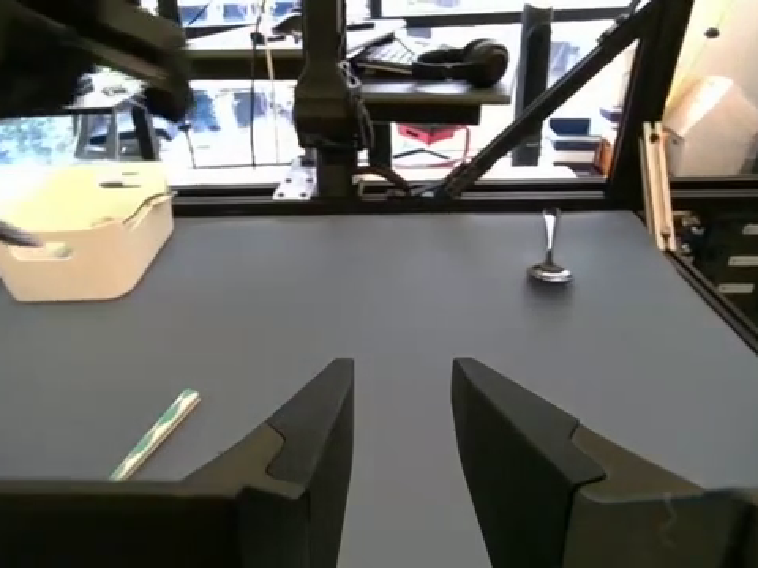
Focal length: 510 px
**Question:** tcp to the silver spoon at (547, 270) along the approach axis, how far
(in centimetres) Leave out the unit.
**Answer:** 38.7

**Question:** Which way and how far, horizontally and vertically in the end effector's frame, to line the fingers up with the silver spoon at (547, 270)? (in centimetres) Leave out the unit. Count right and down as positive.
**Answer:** (18.0, 10.0)

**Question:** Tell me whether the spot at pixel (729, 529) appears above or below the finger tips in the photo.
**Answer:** below

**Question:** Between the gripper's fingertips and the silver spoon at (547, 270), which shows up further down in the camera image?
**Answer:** the gripper's fingertips

